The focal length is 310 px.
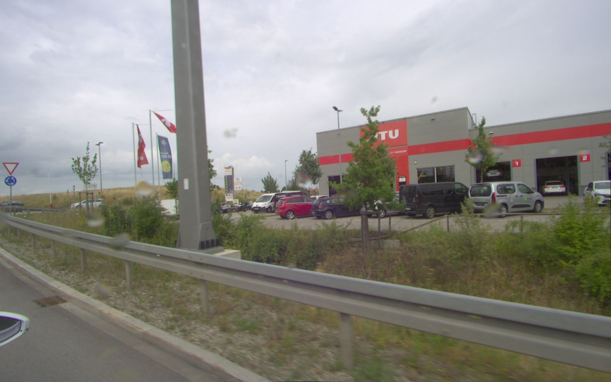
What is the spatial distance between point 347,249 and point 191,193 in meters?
8.60

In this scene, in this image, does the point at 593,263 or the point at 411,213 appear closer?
the point at 593,263

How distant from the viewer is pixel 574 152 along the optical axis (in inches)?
1098

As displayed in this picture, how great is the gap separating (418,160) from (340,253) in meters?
24.1

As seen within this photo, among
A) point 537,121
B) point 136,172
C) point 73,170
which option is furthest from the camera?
point 537,121

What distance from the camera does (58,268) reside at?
21.0ft

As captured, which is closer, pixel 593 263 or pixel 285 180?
pixel 593 263

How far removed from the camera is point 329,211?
2115 centimetres

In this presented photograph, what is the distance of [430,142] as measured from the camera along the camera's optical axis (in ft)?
110

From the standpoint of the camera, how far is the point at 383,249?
507 inches

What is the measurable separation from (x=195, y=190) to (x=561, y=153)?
3391cm

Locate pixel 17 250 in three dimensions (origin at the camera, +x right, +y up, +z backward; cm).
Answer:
(-781, -139, -846)

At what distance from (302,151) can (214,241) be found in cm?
2063

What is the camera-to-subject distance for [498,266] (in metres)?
10.1

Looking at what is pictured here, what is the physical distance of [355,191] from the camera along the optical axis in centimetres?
1129

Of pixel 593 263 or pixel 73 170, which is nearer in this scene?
pixel 593 263

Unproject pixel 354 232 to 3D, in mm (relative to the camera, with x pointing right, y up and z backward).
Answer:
(2170, -1560, -14085)

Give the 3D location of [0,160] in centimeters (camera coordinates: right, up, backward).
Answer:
(-1773, 204, -1813)

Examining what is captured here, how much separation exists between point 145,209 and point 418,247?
1581 centimetres

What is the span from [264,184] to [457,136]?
32263mm

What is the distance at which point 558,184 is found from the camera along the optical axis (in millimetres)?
30749

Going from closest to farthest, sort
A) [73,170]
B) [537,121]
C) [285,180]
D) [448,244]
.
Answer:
[448,244]
[73,170]
[537,121]
[285,180]

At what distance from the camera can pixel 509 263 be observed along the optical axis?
10.1 metres
